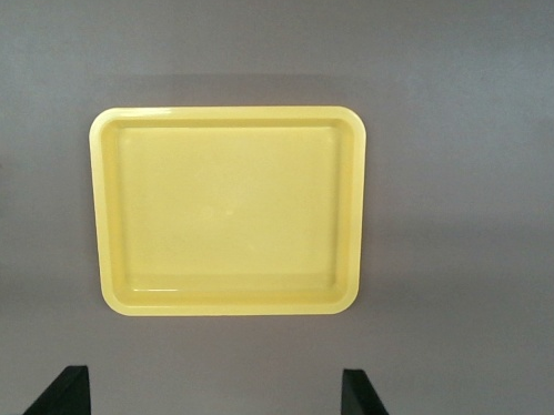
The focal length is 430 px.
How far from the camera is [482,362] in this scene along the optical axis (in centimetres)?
61.8

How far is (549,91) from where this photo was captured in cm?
56.0

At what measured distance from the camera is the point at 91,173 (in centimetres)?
54.0

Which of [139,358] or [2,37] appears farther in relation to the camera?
[139,358]

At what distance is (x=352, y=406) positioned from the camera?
0.132 m

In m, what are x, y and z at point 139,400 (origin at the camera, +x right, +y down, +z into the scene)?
(-0.199, 0.279, 0.597)

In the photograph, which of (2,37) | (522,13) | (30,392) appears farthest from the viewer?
(30,392)

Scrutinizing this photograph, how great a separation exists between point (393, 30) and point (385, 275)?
0.311 meters

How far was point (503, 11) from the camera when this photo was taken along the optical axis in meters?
0.540

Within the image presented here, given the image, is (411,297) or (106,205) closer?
(106,205)

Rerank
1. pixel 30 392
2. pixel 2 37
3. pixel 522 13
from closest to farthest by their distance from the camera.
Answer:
pixel 2 37 < pixel 522 13 < pixel 30 392

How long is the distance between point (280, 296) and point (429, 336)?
0.718ft

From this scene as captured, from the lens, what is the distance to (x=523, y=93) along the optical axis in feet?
1.832

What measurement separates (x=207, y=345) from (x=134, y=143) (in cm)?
29.1

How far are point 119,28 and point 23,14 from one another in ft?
0.380

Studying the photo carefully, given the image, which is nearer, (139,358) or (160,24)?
(160,24)

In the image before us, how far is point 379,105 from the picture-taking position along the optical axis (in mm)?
549

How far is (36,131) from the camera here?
526mm

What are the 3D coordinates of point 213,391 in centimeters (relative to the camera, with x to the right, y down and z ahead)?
(-9.1, 26.4, 60.2)

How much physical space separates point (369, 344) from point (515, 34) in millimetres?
437

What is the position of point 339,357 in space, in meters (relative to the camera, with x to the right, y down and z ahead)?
(0.087, 0.212, 0.604)

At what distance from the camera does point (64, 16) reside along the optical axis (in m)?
0.506

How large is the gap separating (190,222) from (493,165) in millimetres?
399
